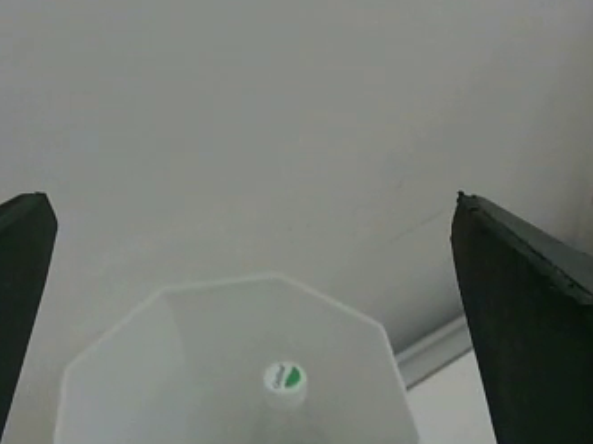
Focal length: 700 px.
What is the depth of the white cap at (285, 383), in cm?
56.6
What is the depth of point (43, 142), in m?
0.487
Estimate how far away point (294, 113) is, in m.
0.599
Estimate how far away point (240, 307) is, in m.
0.520
